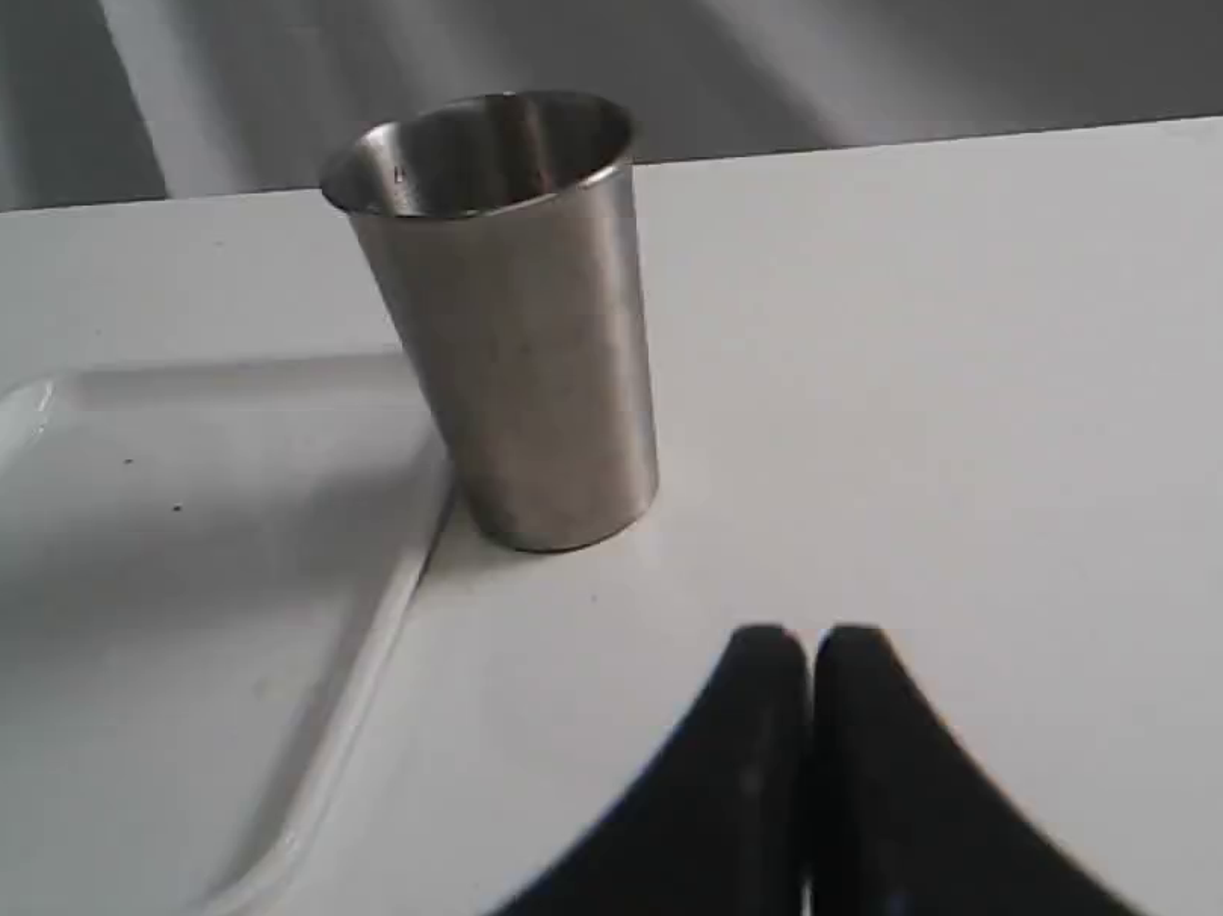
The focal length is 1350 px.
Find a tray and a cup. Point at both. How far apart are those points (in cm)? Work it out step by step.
Tray: at (82, 776), depth ≈ 35.7 cm
Cup: at (513, 328), depth ≈ 37.1 cm
Gap in the image plane ≈ 16.2 cm
Depth gap = 37.1 - 35.7 = 1.4 cm
Total distance = √(gap in the image plane² + depth gap²) = √(16.2² + 1.4²) = 16.3 cm
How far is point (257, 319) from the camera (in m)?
0.567
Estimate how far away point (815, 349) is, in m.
0.510
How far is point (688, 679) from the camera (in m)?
0.371
